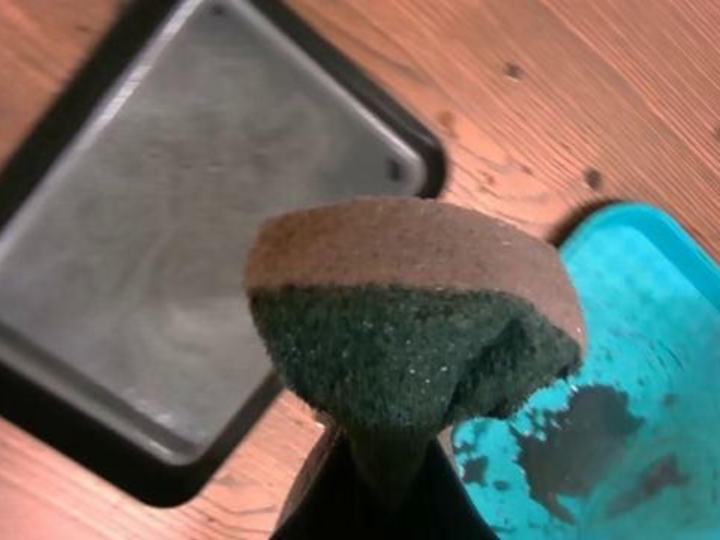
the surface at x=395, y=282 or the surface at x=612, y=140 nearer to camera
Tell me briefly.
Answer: The surface at x=395, y=282, it seems.
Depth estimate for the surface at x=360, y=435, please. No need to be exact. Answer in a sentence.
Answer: It's 7 centimeters away.
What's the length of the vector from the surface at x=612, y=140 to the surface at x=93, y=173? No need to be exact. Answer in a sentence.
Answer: It's about 32 centimeters.
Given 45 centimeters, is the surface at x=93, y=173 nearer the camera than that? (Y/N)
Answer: Y
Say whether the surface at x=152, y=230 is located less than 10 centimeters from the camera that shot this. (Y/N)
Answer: N
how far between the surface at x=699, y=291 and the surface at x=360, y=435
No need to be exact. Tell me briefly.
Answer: Roughly 36 centimeters in a straight line.
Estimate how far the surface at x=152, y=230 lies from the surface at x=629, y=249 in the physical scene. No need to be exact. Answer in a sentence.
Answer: My estimate is 31 centimeters.
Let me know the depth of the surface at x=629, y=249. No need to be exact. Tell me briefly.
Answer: Approximately 32 centimeters.
